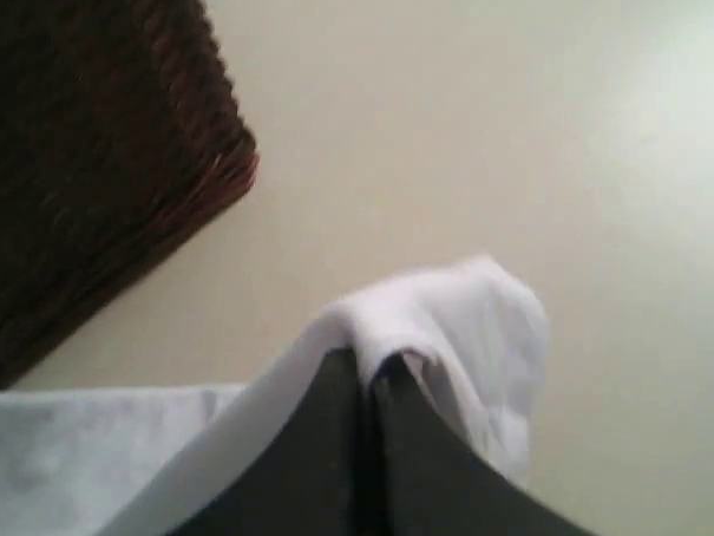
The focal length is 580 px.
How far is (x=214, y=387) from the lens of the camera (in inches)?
14.15

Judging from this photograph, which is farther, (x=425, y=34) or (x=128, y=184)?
(x=425, y=34)

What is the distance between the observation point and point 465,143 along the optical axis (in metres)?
0.449

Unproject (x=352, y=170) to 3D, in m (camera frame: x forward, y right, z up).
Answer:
(0.455, -0.004, 0.077)

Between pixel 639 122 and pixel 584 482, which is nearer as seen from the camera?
pixel 584 482

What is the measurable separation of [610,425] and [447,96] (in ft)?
0.955

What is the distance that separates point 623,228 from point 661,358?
0.302 feet

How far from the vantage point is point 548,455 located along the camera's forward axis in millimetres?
307

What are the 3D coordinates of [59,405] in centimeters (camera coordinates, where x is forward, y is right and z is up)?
(36.9, -18.5, -8.5)

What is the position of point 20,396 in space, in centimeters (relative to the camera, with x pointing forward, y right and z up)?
(37.7, -21.4, -8.1)

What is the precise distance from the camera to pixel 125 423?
1.169 feet

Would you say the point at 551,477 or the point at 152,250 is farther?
the point at 152,250

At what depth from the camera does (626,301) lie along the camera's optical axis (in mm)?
350

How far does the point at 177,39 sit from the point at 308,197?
144mm

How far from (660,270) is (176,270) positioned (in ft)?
1.060

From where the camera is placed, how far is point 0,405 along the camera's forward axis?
37.4cm

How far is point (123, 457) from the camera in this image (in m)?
0.344

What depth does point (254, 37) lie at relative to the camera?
590mm

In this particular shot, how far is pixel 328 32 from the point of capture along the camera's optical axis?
0.571 metres

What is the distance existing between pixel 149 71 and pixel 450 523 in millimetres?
354

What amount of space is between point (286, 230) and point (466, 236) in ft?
0.433
